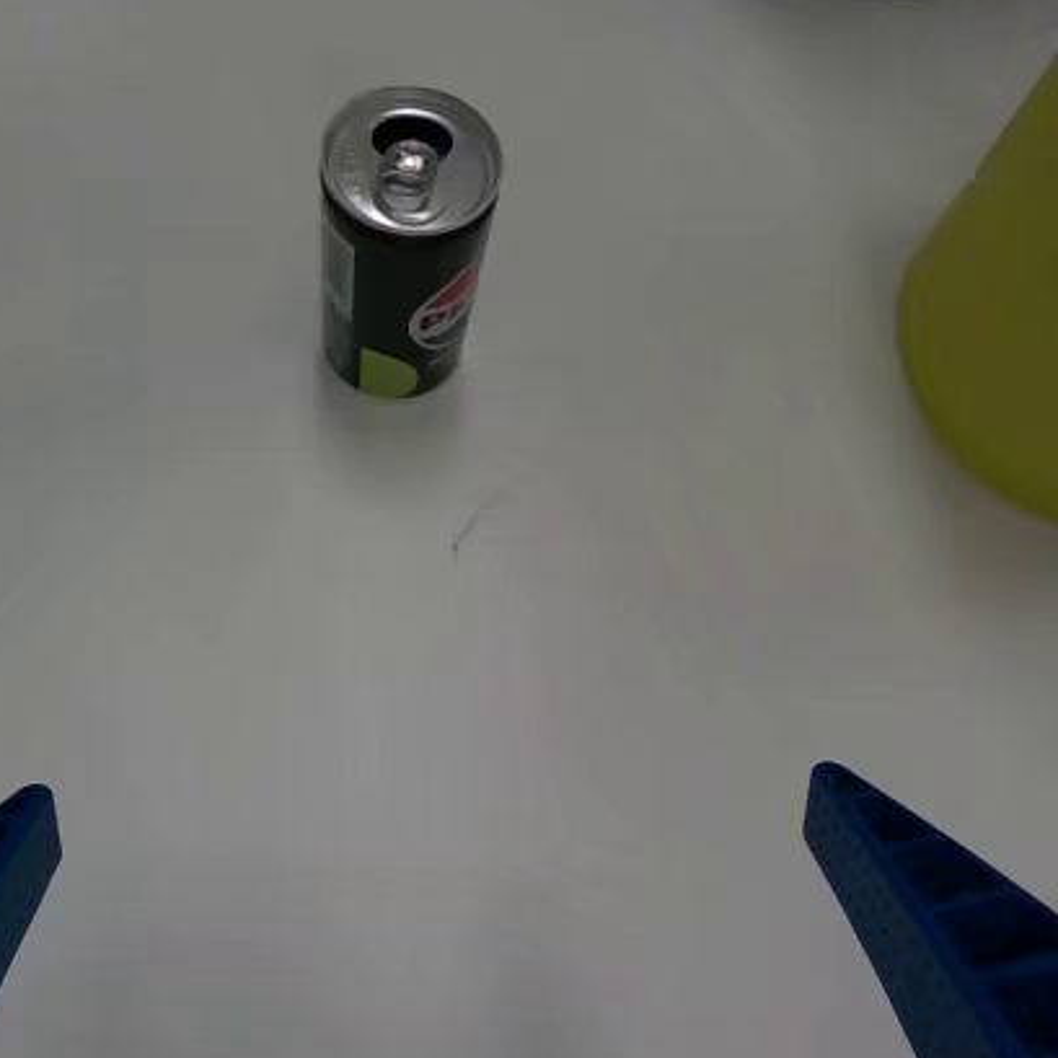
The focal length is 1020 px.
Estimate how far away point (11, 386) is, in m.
0.36
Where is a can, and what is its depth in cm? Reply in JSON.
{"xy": [410, 203], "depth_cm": 28.0}
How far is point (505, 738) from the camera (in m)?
0.33
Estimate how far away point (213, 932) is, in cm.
30.1
